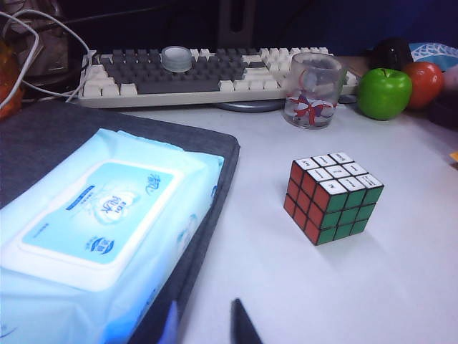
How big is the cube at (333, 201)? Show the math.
Actual size ≈ 8.7 cm
Endpoints: (291, 168), (364, 226)
Size in the image = sqrt((364 - 291)^2 + (226 - 168)^2) = 93 px
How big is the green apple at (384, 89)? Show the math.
Actual size ≈ 7.9 cm
Endpoints: (380, 119), (388, 69)
Size in the image = sqrt((388 - 380)^2 + (119 - 69)^2) = 51 px
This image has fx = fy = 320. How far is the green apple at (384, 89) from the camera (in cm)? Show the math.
Depth = focal length * actual size / size in the image = 320 * 7.9 / 51 = 49.6 cm
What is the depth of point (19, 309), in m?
0.16
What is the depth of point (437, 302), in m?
0.26
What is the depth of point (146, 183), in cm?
24.1
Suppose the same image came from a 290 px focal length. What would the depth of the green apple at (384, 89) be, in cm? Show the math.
Depth = focal length * actual size / size in the image = 290 * 7.9 / 51 = 44.9 cm
